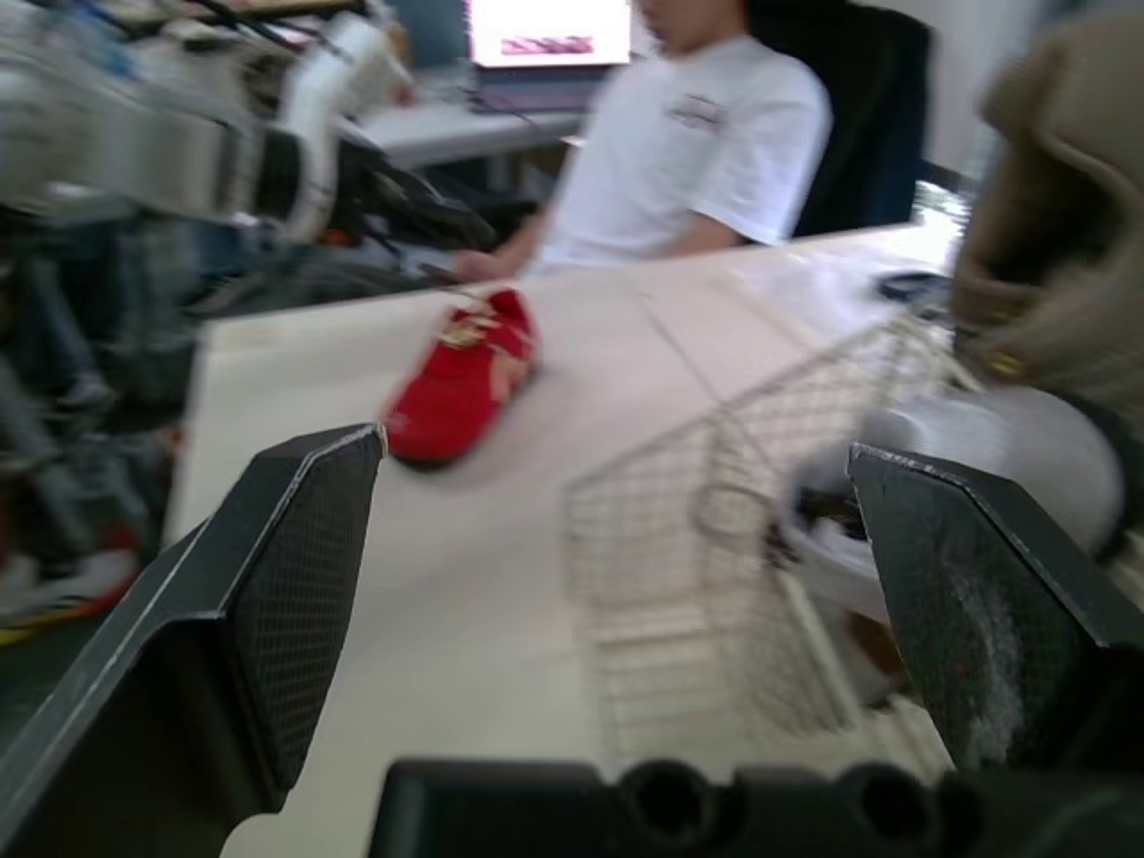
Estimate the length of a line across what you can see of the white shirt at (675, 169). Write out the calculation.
Physical span ≈ 25.7 cm
Endpoints: (661, 59), (684, 237)
Span in pixels = sqrt((684 - 661)^2 + (237 - 59)^2) = 179 px
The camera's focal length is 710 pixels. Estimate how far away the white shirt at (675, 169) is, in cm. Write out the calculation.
Distance from the camera = focal length * physical span / span in pixels = 710 * 25.7 / 179 = 101.9 cm
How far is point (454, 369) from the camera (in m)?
0.50
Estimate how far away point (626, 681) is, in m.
0.33
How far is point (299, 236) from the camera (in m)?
0.38
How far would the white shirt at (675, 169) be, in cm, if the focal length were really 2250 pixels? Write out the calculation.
Distance from the camera = focal length * physical span / span in pixels = 2250 * 25.7 / 179 = 323.0 cm
